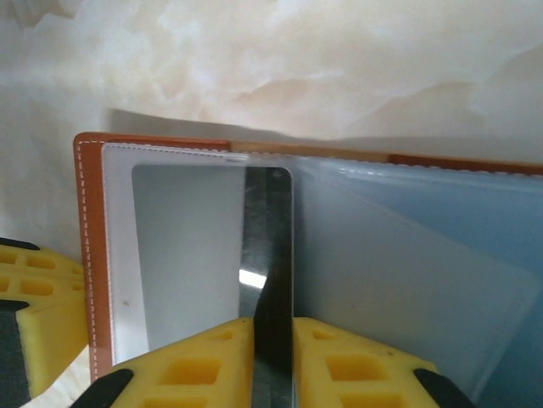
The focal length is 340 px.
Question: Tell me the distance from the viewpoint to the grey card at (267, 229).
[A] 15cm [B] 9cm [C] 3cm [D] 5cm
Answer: [B] 9cm

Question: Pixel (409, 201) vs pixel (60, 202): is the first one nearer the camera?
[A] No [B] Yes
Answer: [B] Yes

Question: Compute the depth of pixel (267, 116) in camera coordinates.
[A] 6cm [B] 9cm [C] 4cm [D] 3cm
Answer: [B] 9cm

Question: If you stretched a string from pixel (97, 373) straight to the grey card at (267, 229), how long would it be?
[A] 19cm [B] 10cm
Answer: [B] 10cm

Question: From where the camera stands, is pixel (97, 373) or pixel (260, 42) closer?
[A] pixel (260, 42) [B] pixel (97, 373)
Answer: [A] pixel (260, 42)

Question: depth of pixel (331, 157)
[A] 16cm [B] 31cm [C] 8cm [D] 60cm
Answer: [C] 8cm

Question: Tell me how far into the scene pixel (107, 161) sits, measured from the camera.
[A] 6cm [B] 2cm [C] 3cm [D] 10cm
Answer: [D] 10cm

